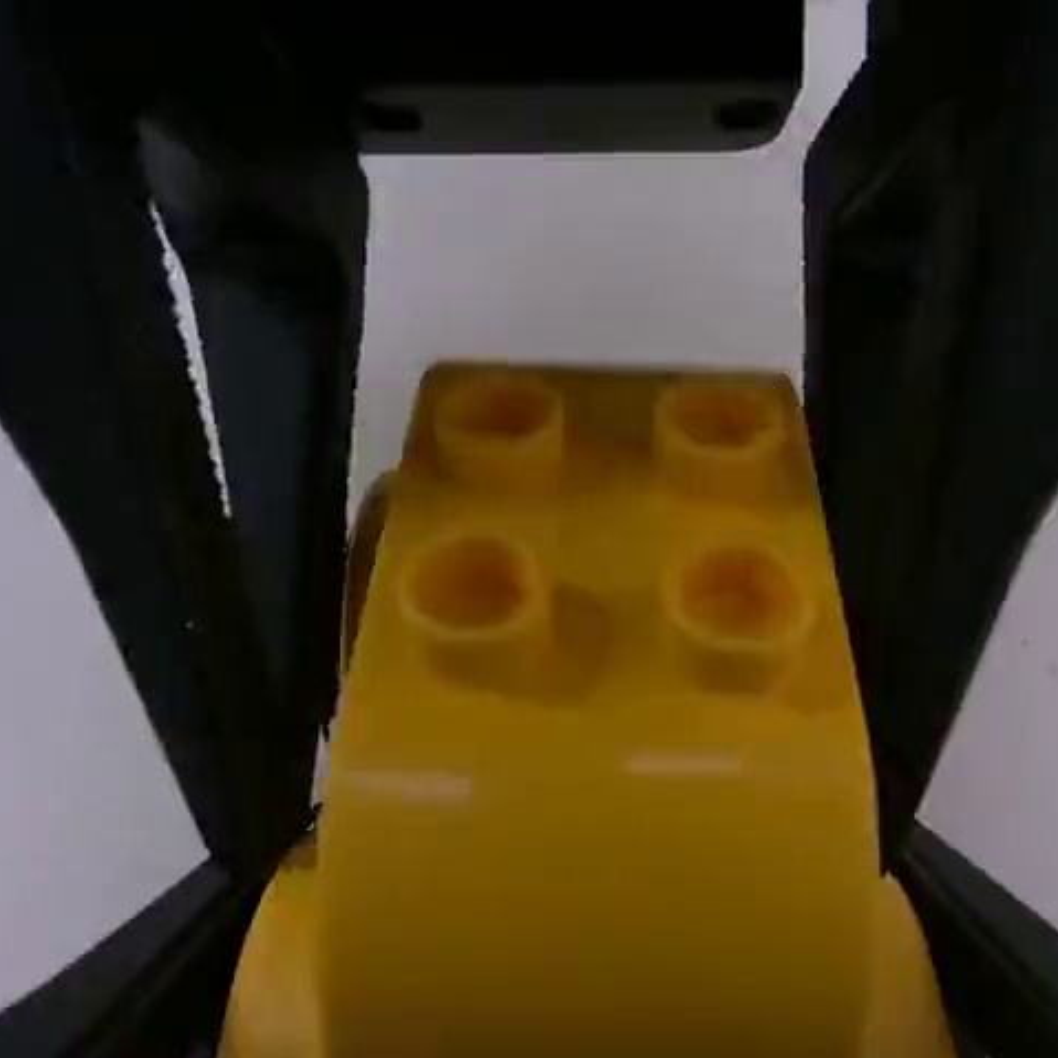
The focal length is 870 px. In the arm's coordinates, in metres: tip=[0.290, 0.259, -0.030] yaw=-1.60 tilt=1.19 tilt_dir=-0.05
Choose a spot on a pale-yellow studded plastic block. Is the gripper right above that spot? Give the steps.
Pale-yellow studded plastic block: pixel (595, 833)
Going straight down, the gripper lands at: (587, 858)
Offset right in the picture ≈ -0.002 m
Offset up in the picture ≈ -0.016 m (measured in the arm's xy plane; from this camera angle, the point appears above the landing spot)
Picture right, in the arm's axes = (cos(yaw), sin(yaw)) = (cos(-1.60), sin(-1.60)) = (-0.029, -1.000)
Picture up, in the arm's axes = (-sin(yaw), cos(yaw)) = (1.000, -0.029)
Move = offset right × picture right + offset up × picture up = -0.002 × (-0.029, -1.000) + (-0.016) × (1.000, -0.029) = (-0.016, 0.002) m
Target = tip + move = (0.290, 0.259) + (-0.016, 0.002) = (0.274, 0.261) m
Length of the move = √((-0.016)² + 0.002²) = 0.016 m
Lined up (within 0.02 m)? 0.016 < 0.02, so yes
